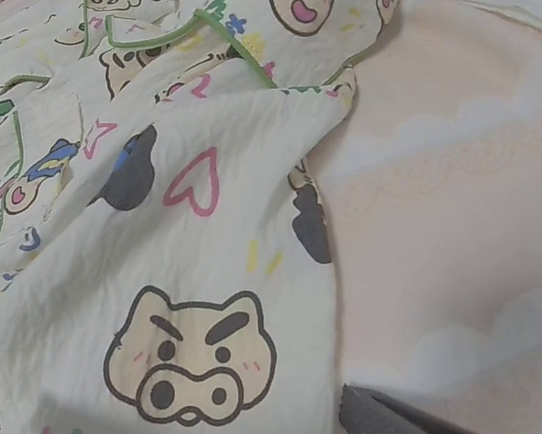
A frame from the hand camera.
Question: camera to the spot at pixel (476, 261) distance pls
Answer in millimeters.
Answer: 109mm.

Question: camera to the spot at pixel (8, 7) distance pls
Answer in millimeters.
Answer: 344mm.

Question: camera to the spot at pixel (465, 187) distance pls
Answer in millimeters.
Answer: 122mm.

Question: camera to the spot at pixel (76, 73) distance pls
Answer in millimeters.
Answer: 171mm.

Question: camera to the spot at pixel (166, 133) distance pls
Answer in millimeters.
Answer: 110mm.

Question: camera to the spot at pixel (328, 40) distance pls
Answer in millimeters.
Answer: 145mm.

